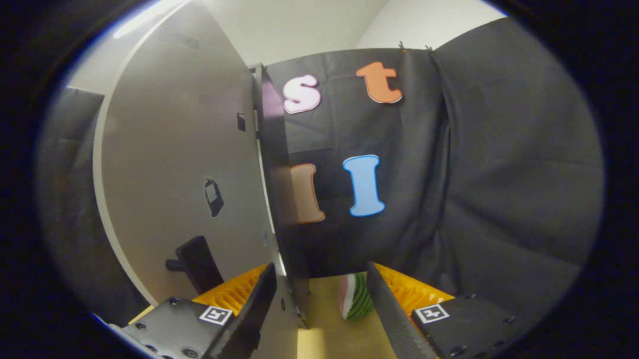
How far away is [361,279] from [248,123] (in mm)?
701

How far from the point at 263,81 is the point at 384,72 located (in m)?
0.669

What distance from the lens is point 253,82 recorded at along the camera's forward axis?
0.402 m

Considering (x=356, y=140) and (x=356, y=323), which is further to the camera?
(x=356, y=140)

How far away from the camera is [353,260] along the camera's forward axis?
2.998 ft

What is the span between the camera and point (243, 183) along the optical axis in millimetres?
337

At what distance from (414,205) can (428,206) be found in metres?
0.092

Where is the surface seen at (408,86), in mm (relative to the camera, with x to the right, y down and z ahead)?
(425, -530, 771)

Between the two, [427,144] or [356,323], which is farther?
[427,144]

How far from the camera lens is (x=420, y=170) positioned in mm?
799

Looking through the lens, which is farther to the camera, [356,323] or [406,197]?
[406,197]

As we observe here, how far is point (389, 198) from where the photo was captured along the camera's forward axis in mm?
848

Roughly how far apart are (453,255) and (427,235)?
193mm

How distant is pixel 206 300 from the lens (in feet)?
0.249

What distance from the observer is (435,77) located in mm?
729

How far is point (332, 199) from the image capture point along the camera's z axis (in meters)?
0.888

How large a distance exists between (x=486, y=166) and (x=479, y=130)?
182 mm

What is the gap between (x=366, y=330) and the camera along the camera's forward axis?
1.462ft

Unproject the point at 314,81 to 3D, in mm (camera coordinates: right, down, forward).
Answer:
(-28, -558, 848)

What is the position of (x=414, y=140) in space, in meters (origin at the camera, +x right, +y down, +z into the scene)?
(0.433, -0.214, 0.799)

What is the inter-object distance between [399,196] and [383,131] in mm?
354
